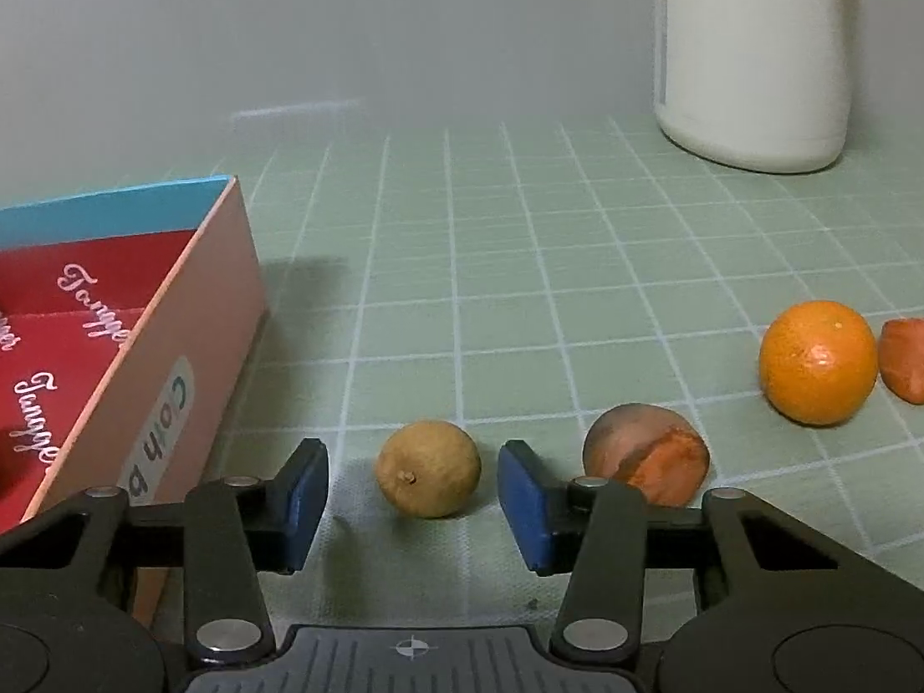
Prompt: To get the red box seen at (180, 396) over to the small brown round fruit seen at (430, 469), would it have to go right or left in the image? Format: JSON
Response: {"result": "right"}

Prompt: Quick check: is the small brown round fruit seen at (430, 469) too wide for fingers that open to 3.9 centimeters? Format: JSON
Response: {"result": false}

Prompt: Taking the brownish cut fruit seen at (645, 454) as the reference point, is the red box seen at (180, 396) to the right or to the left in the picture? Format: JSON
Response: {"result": "left"}

